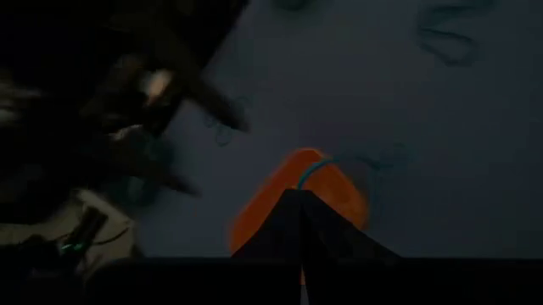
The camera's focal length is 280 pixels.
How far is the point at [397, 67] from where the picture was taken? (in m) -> The camera is separated from the point at [397, 67] by 0.331 metres.
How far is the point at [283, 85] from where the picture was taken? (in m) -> The camera is separated from the point at [283, 85] by 0.434 metres.
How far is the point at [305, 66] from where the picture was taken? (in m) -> The camera is separated from the point at [305, 66] by 0.417 metres.
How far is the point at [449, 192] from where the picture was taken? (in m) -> The camera is separated from the point at [449, 192] by 0.262 metres.
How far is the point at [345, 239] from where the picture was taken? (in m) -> The camera is separated from the point at [345, 239] by 0.066 metres.
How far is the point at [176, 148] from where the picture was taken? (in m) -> The camera is separated from the point at [176, 148] by 0.560 metres.
